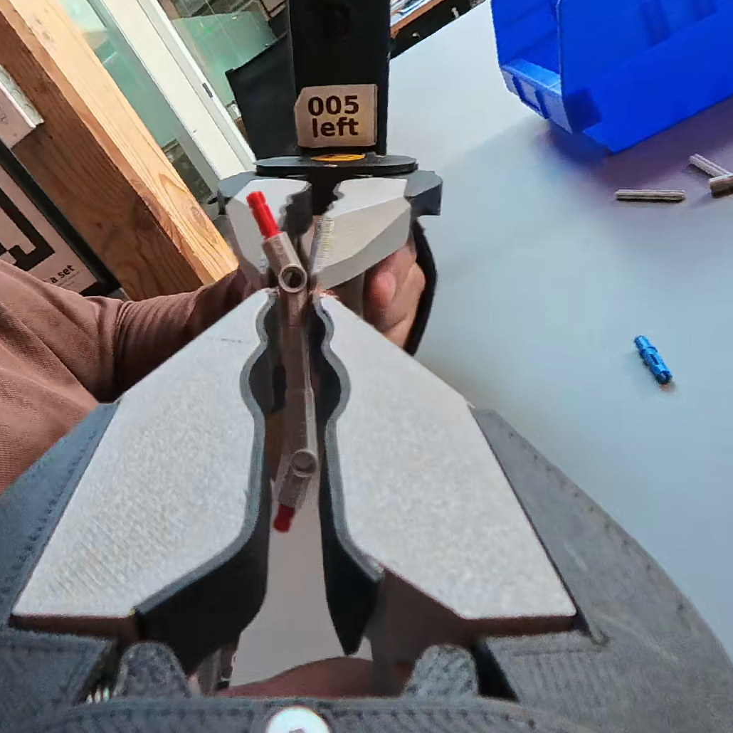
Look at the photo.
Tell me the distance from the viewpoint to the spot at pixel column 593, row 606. 7.0 centimeters
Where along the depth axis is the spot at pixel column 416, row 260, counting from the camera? 30.1 centimeters
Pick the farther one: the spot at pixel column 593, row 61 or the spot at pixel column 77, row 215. the spot at pixel column 77, row 215
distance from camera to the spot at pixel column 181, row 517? 7.4 centimeters
